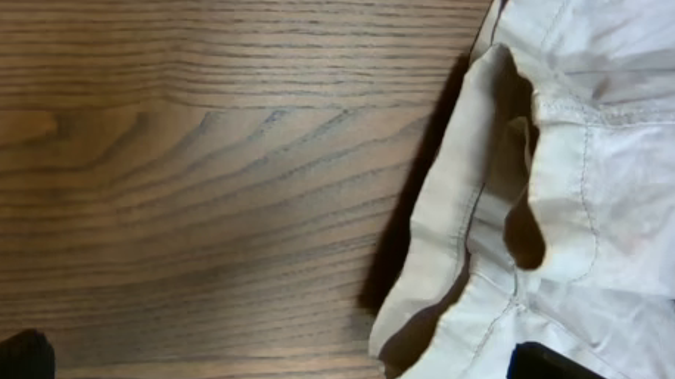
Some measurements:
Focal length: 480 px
Measured left/right from the fingertips, the fabric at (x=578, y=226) sits 12.8cm to the right.
Ignoring sideways offset, the fabric is ahead of the fingertips along the gripper's pointing direction by 10.8cm.
